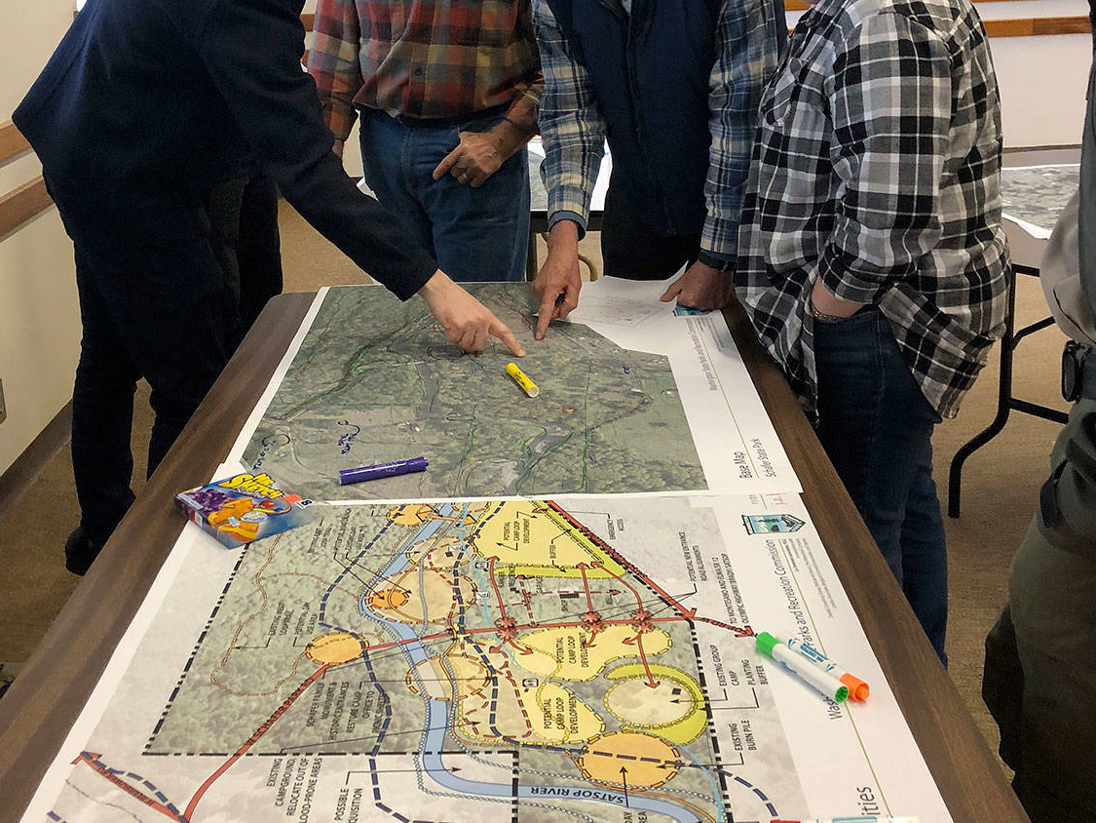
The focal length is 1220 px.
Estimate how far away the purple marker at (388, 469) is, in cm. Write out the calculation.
Edge pixels: (338, 479), (427, 463)
Physical size across the line of sight ≈ 10.1 cm
Apparent size = √((427 - 338)² + (479 - 463)²) = 90 px
Depth = focal length × physical size / apparent size = 1220 × 10.1 / 90 = 136.9 cm
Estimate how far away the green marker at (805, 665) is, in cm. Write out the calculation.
Edge pixels: (755, 636), (847, 697)
Physical size across the line of sight ≈ 8.9 cm
Apparent size = √((847 - 755)² + (697 - 636)²) = 110 px
Depth = focal length × physical size / apparent size = 1220 × 8.9 / 110 = 98.7 cm
